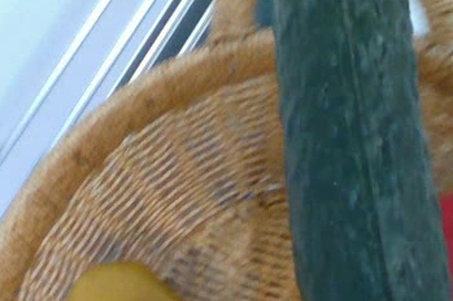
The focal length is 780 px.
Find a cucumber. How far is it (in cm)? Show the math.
Location: (369, 244)
Edge pixels: (290, 223), (438, 205)
Span in the image = sqrt((438 - 290)^2 + (223 - 205)^2) = 149 px
True span: about 3.1 cm
Depth = focal length * true span / span in the image = 780 * 3.1 / 149 = 16.2 cm
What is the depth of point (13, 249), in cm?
34.0
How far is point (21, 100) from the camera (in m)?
0.49
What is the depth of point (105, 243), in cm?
37.5
